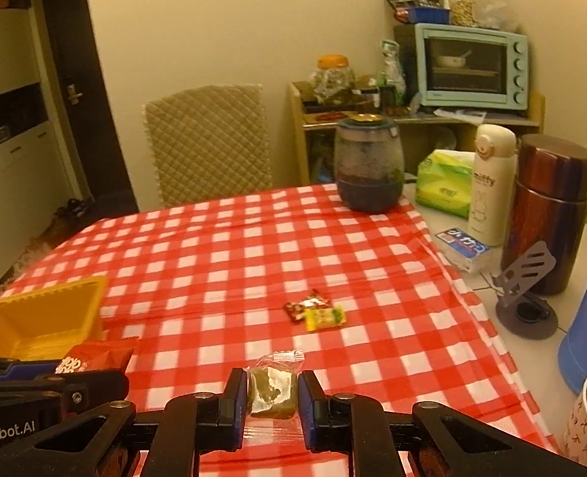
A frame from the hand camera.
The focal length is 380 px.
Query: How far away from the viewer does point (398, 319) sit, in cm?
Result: 44.4cm
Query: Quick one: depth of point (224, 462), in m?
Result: 0.296m
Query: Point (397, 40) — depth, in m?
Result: 1.310m
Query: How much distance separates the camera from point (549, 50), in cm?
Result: 99.6cm
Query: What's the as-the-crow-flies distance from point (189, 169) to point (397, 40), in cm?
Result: 93.7cm
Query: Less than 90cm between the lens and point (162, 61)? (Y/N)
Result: N
